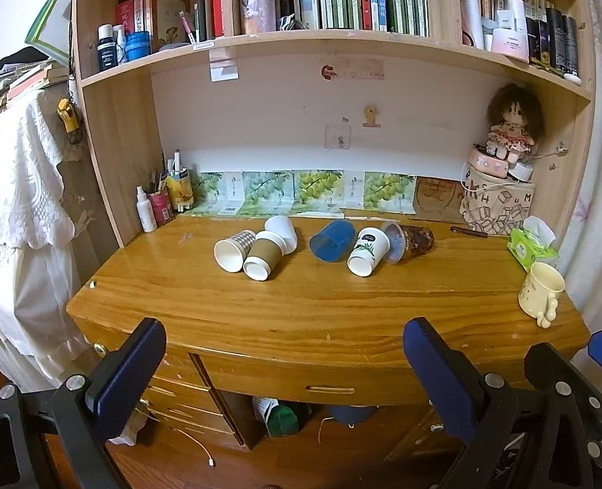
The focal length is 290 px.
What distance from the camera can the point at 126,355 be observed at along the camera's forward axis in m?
0.076

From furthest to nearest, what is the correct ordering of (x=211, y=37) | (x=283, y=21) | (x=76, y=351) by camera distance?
(x=76, y=351)
(x=211, y=37)
(x=283, y=21)

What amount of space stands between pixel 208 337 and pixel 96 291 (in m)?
0.316

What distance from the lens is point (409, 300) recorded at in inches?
19.60

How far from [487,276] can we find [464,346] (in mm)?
224

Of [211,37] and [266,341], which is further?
[211,37]

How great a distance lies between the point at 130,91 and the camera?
0.595 metres

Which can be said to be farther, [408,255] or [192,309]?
[408,255]

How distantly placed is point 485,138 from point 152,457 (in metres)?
1.564

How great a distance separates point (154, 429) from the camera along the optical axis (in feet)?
2.791

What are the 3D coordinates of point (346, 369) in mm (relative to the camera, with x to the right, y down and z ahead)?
(70, 186, 397)

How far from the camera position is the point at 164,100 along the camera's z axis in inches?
28.12

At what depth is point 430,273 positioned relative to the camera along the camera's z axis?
557mm

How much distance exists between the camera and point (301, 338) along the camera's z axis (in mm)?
436

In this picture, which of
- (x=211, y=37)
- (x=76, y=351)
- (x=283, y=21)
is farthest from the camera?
(x=76, y=351)

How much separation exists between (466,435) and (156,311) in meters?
0.531

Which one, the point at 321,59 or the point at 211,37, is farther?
the point at 321,59

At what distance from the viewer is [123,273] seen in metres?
0.573

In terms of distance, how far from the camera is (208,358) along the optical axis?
1.501ft

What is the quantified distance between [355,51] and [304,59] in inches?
5.32

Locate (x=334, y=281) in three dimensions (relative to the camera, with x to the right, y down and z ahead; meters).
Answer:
(0.066, 0.072, 0.553)

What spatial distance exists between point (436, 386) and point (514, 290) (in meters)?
0.591

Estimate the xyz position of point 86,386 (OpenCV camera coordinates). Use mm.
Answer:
(-63, 43, 60)
